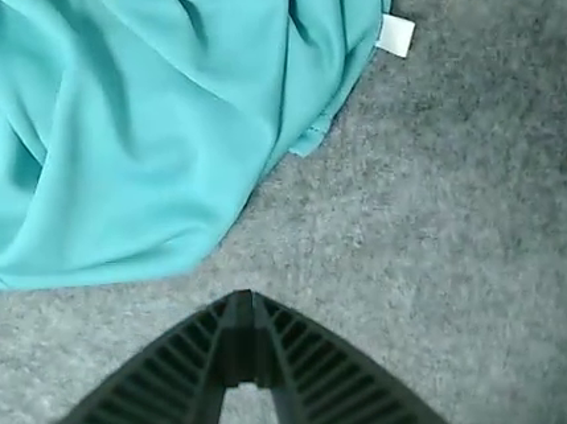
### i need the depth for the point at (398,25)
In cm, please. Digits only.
21.4

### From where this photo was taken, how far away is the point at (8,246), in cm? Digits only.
23.9

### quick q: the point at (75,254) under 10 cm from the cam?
no

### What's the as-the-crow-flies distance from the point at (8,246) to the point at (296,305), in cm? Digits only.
11.7

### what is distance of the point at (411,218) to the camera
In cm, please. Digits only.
23.0

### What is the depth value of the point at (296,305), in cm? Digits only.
24.1

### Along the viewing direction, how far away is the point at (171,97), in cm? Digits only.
21.7

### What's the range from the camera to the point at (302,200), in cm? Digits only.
23.3

